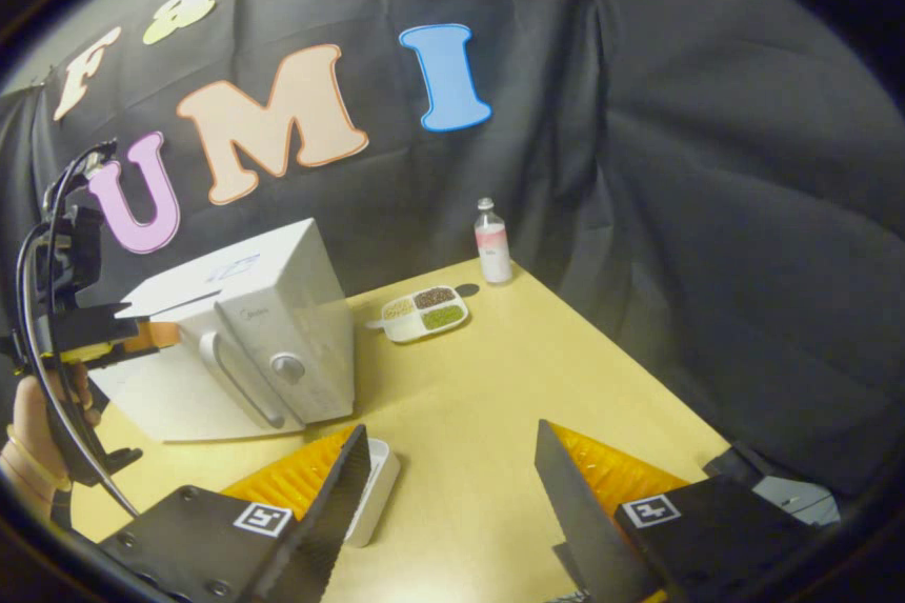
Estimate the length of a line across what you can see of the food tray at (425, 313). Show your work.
Real size: about 16.8 cm
Edges: (380, 326), (464, 302)
Size in pixels = sqrt((464 - 380)^2 + (326 - 302)^2) = 87 px
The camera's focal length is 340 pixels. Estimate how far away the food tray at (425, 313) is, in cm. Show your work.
Depth = focal length * real size / size in pixels = 340 * 16.8 / 87 = 65.7 cm
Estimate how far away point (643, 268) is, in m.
0.840
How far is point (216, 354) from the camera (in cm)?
30.2
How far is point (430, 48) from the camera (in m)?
0.549
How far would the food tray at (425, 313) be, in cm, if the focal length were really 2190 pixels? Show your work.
Depth = focal length * real size / size in pixels = 2190 * 16.8 / 87 = 422.9 cm
